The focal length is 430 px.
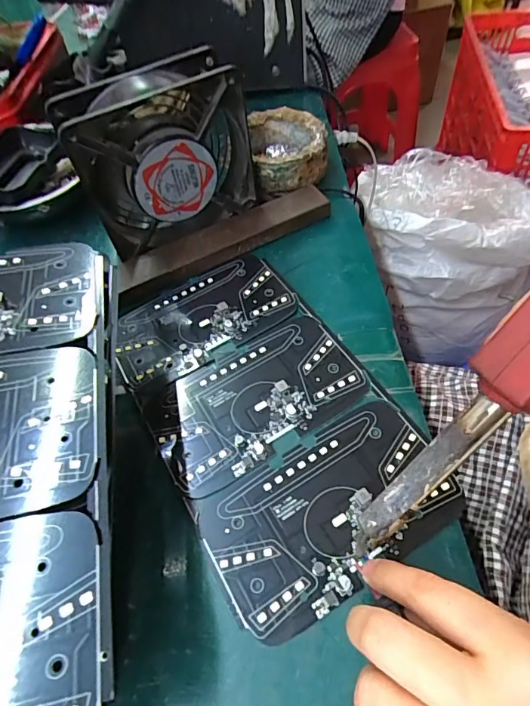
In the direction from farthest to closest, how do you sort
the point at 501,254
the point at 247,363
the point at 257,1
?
the point at 501,254 → the point at 257,1 → the point at 247,363

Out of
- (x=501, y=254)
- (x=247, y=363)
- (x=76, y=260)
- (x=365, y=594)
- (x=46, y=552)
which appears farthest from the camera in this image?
(x=501, y=254)

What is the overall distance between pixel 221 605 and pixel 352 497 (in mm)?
85

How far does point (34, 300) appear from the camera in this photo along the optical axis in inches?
8.96

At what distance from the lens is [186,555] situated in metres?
0.226

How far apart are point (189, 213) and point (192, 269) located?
0.042 meters

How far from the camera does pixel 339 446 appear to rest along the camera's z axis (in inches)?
9.84

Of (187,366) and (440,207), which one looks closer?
(187,366)

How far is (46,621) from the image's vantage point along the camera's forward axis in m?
0.145

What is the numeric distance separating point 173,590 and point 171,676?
0.034 metres

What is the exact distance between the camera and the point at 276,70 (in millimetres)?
463

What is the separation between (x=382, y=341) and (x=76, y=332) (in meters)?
0.187

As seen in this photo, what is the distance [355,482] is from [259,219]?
0.709 feet

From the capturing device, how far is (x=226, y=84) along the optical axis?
0.898 feet

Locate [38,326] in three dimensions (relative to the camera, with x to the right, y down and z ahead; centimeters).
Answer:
(-11.3, -1.3, 21.8)

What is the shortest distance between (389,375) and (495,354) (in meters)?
0.108

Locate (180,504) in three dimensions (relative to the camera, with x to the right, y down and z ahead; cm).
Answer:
(-4.7, 8.4, 24.0)

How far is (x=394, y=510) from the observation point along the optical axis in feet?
0.621

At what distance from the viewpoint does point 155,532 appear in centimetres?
23.3

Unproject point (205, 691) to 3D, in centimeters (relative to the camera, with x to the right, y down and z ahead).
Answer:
(-2.7, 15.2, 19.5)

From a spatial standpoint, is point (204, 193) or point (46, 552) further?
point (204, 193)

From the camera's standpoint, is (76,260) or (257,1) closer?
(76,260)

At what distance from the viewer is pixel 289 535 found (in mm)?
226
